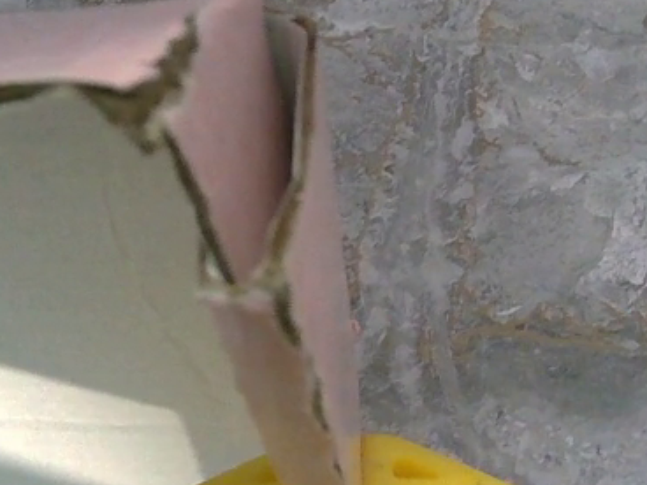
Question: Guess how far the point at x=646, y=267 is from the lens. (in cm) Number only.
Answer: 26.3

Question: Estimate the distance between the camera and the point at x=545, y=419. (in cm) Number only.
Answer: 25.1

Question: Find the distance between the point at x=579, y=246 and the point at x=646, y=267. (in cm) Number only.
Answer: 2.7

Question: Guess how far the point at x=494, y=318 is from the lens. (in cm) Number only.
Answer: 26.0

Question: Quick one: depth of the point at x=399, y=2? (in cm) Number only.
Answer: 29.3

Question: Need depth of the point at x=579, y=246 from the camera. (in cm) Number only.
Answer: 26.6

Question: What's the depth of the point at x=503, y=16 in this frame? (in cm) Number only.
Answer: 29.0

